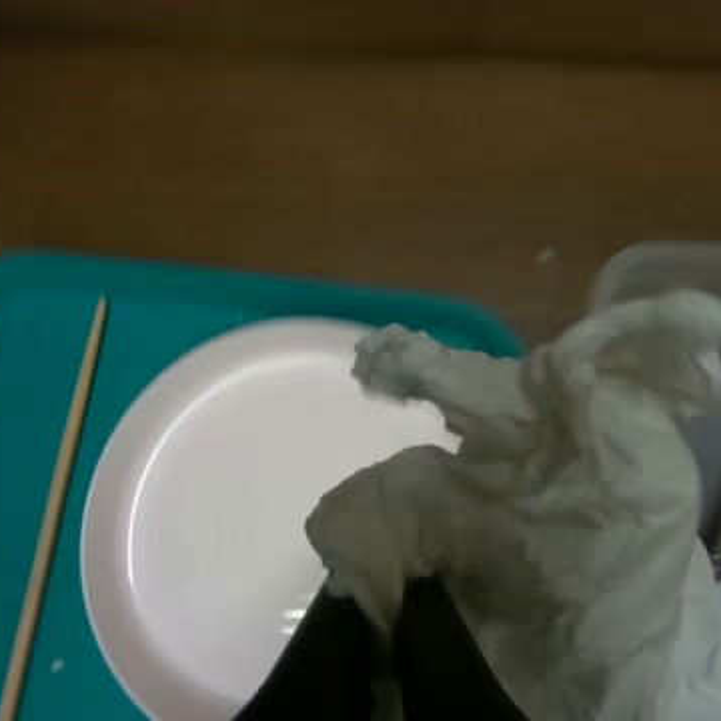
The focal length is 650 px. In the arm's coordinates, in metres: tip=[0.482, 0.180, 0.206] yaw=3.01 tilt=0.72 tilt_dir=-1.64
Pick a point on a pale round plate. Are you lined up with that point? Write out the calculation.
Pale round plate: at (255, 423)
Going straight down, the gripper lands at: (405, 565)
Offset right in the image ≈ -0.070 m
Offset up in the image ≈ 0.062 m
Image right, in the arm's axes = (cos(yaw), sin(yaw)) = (cos(3.01), sin(3.01)) = (-0.991, 0.131)
Image up, in the arm's axes = (-sin(yaw), cos(yaw)) = (-0.131, -0.991)
Move = offset right * image right + offset up * image up = -0.070 * (-0.991, 0.131) + 0.062 * (-0.131, -0.991) = (0.061, -0.071) m
Target = tip + move = (0.482, 0.180) + (0.061, -0.071) = (0.543, 0.109) m
Length of the move = sqrt(0.061^2 + (-0.071)^2) = 0.094 m
Lined up (within 0.02 m)? 0.094 >= 0.02, so no
